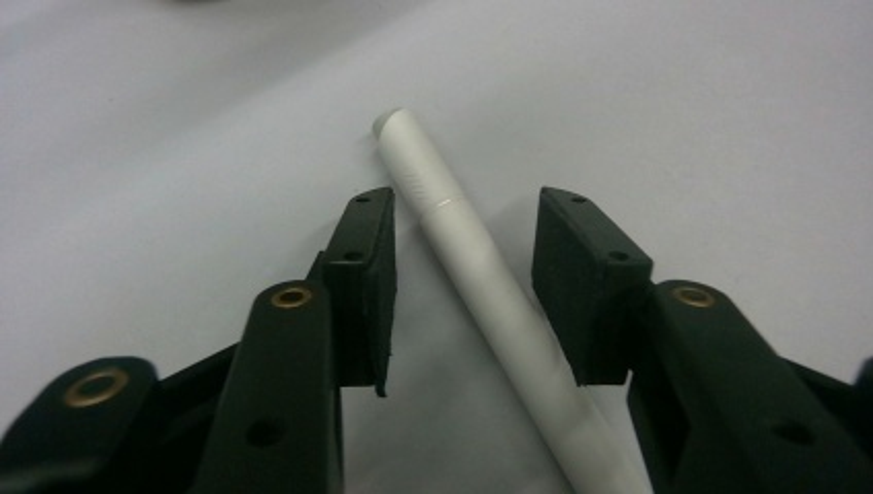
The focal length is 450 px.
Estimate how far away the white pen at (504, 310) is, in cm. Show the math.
True size ≈ 1.2 cm
Edge pixels: (478, 327), (525, 298)
Size in pixels = √((525 − 478)² + (327 − 298)²) = 55 px
Depth = focal length × true size / size in pixels = 450 × 1.2 / 55 = 9.8 cm
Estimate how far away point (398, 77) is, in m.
0.127
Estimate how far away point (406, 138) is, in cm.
10.8
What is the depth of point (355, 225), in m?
0.083
